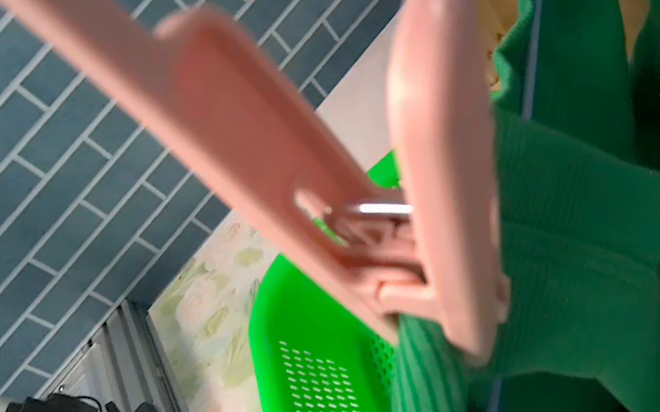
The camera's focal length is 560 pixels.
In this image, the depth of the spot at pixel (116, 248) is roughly 0.802 meters.
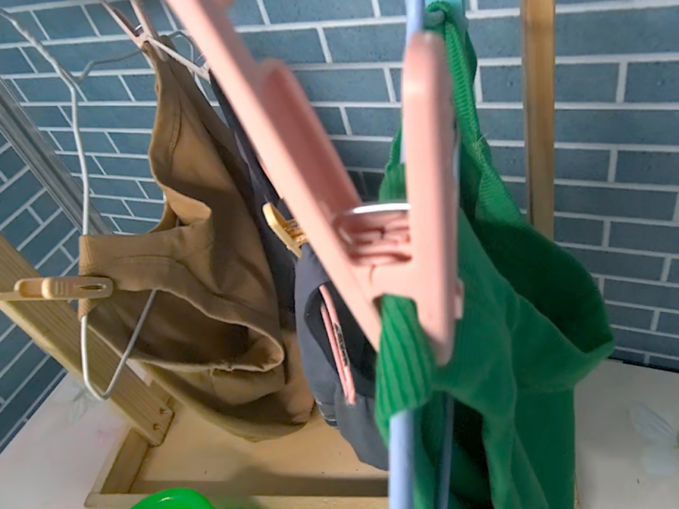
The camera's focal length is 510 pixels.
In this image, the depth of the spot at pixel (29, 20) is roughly 0.685 meters.
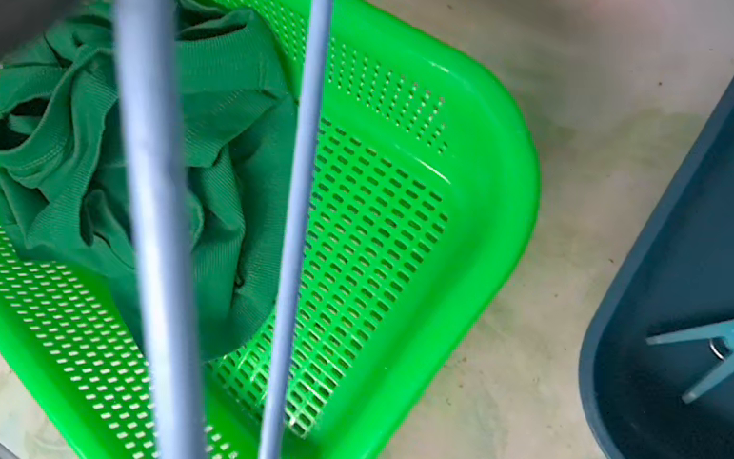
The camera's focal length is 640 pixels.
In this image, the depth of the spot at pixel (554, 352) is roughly 0.371 meters.
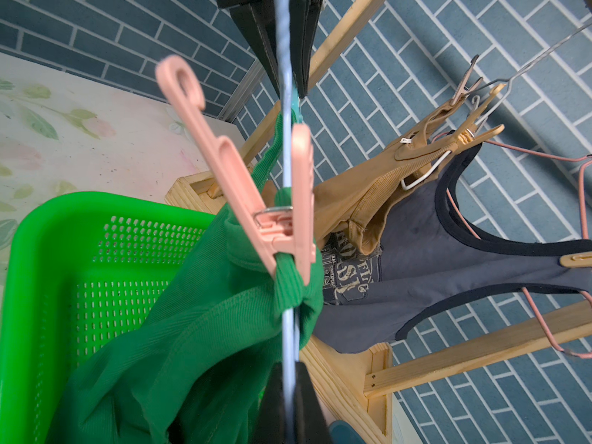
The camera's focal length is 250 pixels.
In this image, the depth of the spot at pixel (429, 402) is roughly 0.612 meters.
